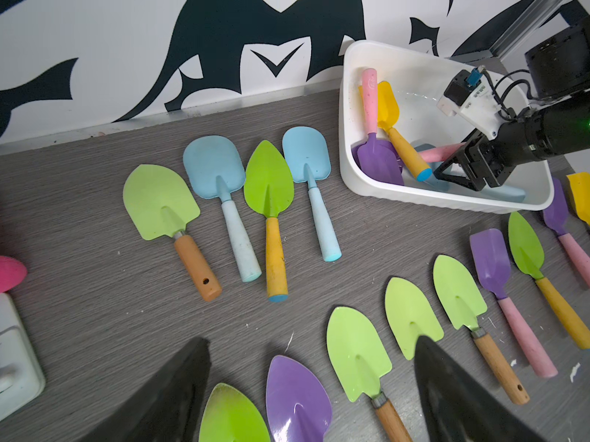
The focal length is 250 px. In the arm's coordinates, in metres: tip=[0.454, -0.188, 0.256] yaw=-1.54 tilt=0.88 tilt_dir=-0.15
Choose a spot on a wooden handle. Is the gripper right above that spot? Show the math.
Wooden handle: at (207, 283)
Going straight down, the gripper lands at: (267, 330)
Gap right in the image: about -0.075 m
Gap up in the image: about 0.049 m
Image right, in the arm's axes = (cos(yaw), sin(yaw)) = (cos(-1.54), sin(-1.54)) = (0.031, -1.000)
Image up, in the arm's axes = (-sin(yaw), cos(yaw)) = (1.000, 0.031)
Move = gap right * image right + gap up * image up = -0.075 * (0.031, -1.000) + 0.049 * (1.000, 0.031) = (0.047, 0.077) m
Goal = tip + move = (0.454, -0.188) + (0.047, 0.077) = (0.501, -0.111) m
Length of the move = sqrt(0.047^2 + 0.077^2) = 0.090 m
Lined up (within 0.02 m)? 0.090 >= 0.02, so no
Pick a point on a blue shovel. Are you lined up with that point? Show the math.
Blue shovel: at (211, 157)
Going straight down, the gripper lands at: (267, 330)
Gap right in the image: about -0.091 m
Gap up in the image: about 0.209 m
Image right, in the arm's axes = (cos(yaw), sin(yaw)) = (cos(-1.54), sin(-1.54)) = (0.031, -1.000)
Image up, in the arm's axes = (-sin(yaw), cos(yaw)) = (1.000, 0.031)
Move = gap right * image right + gap up * image up = -0.091 * (0.031, -1.000) + 0.209 * (1.000, 0.031) = (0.206, 0.097) m
Goal = tip + move = (0.454, -0.188) + (0.206, 0.097) = (0.660, -0.091) m
Length of the move = sqrt(0.206^2 + 0.097^2) = 0.228 m
Lined up (within 0.02 m)? 0.228 >= 0.02, so no
